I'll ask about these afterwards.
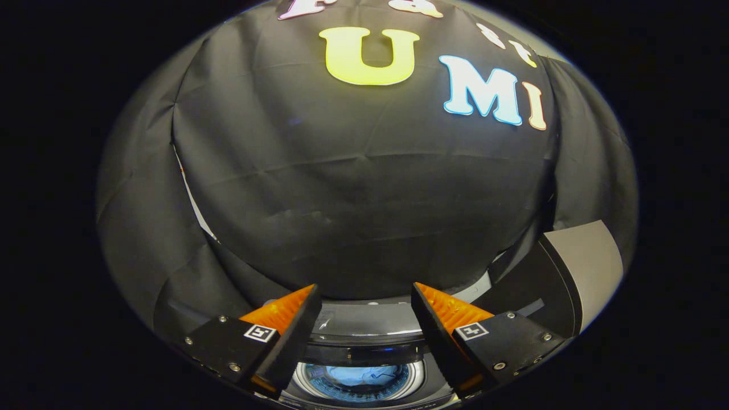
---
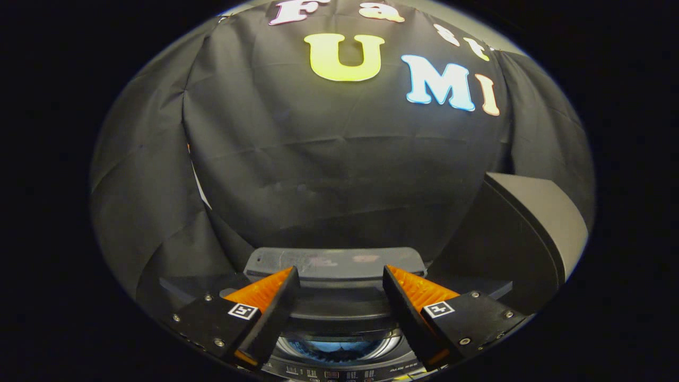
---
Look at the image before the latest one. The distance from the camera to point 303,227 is 65.0 centimetres.
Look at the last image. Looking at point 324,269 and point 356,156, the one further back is point 356,156.
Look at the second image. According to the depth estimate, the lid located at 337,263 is 31.2 centimetres from the camera.
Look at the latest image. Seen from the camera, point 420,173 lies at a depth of 74.9 centimetres.
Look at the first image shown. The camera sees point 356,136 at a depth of 53.5 centimetres.
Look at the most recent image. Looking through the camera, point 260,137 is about 54.7 centimetres away.
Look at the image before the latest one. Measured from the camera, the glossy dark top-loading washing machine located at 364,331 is 26.2 centimetres away.
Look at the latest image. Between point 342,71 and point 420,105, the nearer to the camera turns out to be point 342,71.
